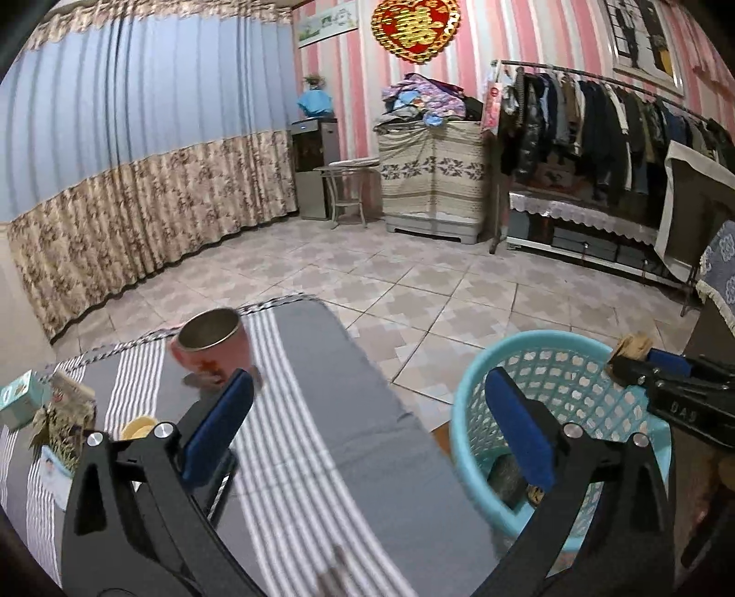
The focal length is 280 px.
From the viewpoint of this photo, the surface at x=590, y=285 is 130 cm away.
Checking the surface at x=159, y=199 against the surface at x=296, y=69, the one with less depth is the surface at x=159, y=199.
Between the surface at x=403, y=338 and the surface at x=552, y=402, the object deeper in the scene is the surface at x=403, y=338.
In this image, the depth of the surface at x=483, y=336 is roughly 104 cm.
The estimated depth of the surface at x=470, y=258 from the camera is 170 cm.
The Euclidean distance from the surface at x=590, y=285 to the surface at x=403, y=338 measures 123 cm.
